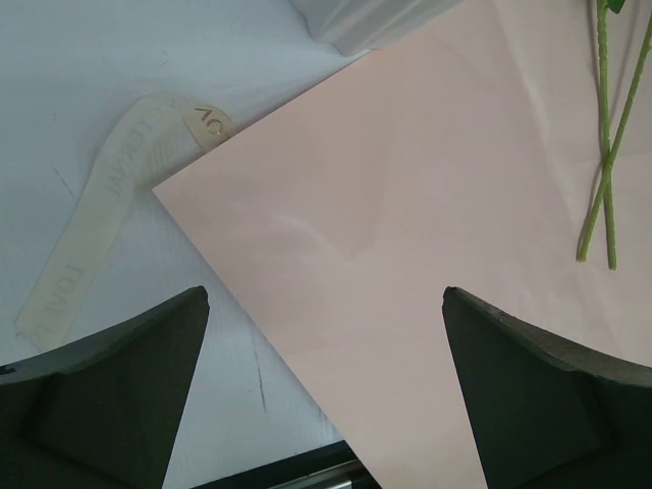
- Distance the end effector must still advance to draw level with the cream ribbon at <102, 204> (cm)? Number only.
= 8.3
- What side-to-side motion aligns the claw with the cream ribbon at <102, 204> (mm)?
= 128 left
